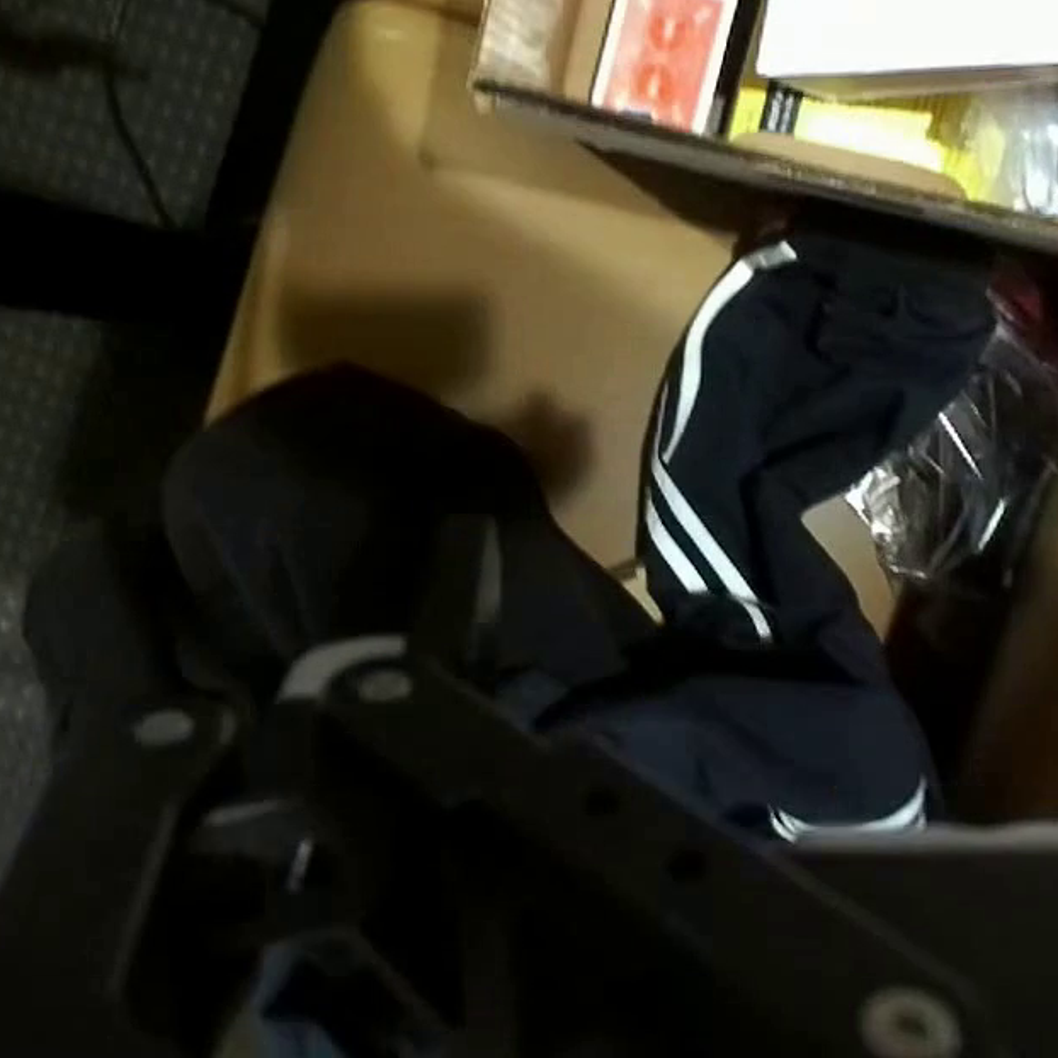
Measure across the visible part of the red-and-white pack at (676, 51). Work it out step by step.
Physical span ≈ 6.8 cm
Edge pixels: (605, 35), (721, 62)
Apparent span = √((721 - 605)² + (62 - 35)²) = 119 px
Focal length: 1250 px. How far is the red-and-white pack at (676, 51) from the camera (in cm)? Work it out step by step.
Distance from the camera = focal length · physical span / apparent span = 1250 · 6.8 / 119 = 71.4 cm
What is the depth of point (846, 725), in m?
0.510
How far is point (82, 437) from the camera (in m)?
1.328
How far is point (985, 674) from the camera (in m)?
0.665
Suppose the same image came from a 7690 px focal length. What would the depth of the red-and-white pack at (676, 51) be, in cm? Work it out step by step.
Distance from the camera = focal length · physical span / apparent span = 7690 · 6.8 / 119 = 439.4 cm
